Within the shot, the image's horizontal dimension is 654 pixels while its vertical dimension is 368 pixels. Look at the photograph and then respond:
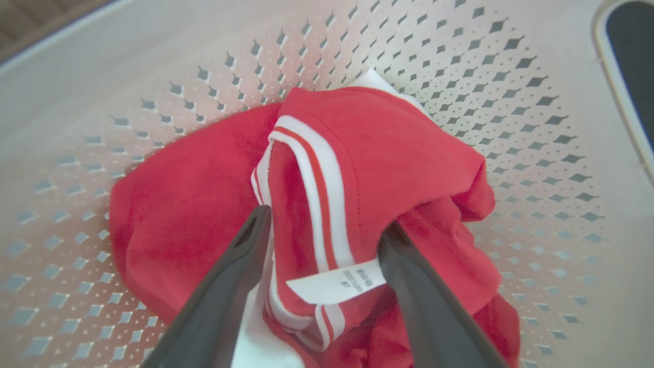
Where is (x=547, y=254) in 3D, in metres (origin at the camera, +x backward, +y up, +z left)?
(-0.149, -0.049, -0.138)

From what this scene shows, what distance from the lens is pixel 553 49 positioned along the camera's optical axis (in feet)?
0.36

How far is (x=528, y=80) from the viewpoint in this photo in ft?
0.41

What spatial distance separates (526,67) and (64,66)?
18.8 cm

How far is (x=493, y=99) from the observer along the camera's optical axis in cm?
14.4

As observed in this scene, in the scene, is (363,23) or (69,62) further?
(363,23)

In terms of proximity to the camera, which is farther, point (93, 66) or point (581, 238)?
point (581, 238)

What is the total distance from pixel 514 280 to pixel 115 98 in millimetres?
238

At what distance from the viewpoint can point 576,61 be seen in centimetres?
10.7

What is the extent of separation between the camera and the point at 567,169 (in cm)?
13.1

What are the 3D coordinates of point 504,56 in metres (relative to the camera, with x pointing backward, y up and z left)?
(-0.126, 0.062, -0.093)

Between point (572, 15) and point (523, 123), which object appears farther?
point (523, 123)

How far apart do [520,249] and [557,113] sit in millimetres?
92

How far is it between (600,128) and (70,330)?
10.38 inches

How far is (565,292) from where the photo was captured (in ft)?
0.45

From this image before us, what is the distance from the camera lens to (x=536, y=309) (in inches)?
5.65

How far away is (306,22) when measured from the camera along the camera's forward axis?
0.362ft

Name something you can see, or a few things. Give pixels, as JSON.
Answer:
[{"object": "white tag", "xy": [334, 280]}]
